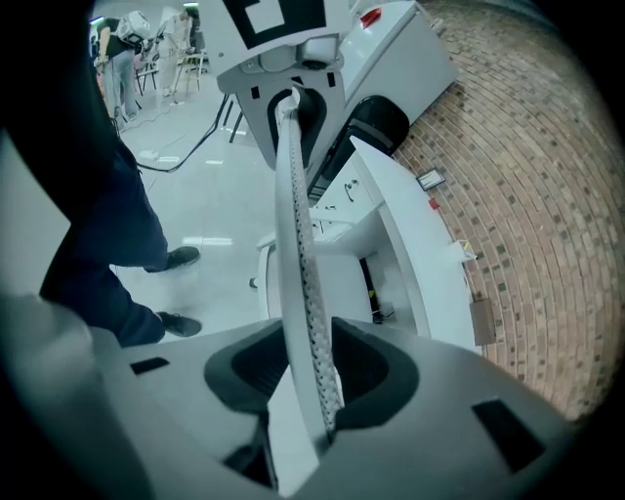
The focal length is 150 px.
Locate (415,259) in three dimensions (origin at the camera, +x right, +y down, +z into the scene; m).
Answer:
(0.289, 0.032, 0.358)

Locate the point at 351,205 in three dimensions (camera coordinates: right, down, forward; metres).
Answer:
(0.180, -0.192, 0.640)

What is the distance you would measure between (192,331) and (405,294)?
1197 mm

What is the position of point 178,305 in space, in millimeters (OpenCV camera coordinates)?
(-707, 305, 594)

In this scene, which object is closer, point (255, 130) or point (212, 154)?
point (255, 130)

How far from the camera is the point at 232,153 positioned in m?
1.162

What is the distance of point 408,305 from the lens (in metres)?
0.755

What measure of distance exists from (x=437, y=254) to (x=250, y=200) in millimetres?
1171

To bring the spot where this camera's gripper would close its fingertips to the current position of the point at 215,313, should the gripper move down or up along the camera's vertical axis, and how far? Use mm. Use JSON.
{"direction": "down", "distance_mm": 302}

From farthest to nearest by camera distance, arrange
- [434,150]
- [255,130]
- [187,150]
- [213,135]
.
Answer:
[213,135] > [187,150] > [434,150] > [255,130]

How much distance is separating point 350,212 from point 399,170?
39.4cm

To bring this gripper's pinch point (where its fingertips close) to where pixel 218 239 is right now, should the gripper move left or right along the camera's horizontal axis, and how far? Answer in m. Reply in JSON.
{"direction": "left", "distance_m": 0.576}

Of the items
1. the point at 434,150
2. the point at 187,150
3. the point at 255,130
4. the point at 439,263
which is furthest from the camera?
the point at 187,150

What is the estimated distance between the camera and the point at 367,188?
1.806 ft

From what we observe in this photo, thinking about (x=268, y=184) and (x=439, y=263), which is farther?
(x=268, y=184)

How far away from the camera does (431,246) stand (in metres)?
0.444

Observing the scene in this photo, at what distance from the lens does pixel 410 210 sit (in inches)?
19.08

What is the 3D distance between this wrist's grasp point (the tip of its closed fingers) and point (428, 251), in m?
0.507

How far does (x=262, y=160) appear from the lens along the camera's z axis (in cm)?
127.6

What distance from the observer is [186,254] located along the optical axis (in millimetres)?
681

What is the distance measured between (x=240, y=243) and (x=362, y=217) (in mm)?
738

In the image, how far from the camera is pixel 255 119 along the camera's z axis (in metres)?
0.107

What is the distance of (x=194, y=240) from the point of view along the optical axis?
762mm

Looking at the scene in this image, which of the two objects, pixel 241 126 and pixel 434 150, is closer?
pixel 434 150

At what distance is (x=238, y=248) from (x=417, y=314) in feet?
3.098

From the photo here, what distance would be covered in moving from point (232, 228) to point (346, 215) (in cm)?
72.2

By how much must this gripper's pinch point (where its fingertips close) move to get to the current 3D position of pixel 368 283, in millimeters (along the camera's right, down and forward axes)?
(469, 236, 1018)
